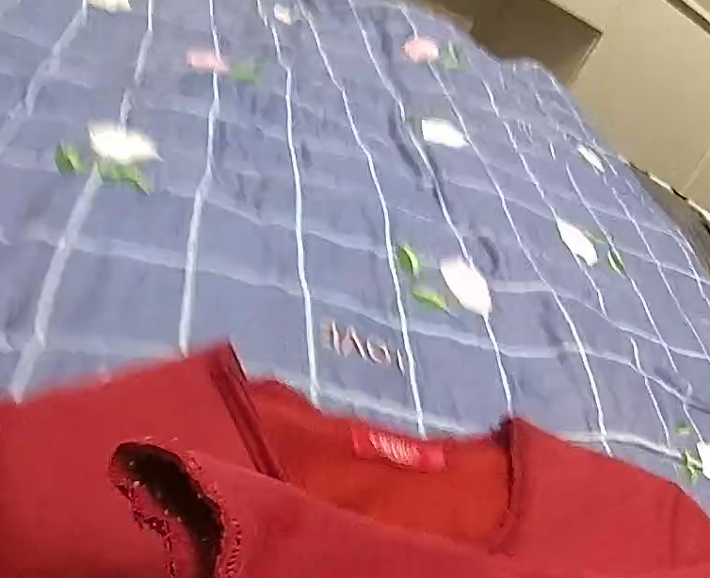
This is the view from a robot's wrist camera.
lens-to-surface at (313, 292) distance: 409 mm.
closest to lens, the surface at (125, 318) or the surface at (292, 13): The surface at (125, 318).
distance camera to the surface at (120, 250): 359 mm.
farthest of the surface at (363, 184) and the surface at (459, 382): The surface at (363, 184).
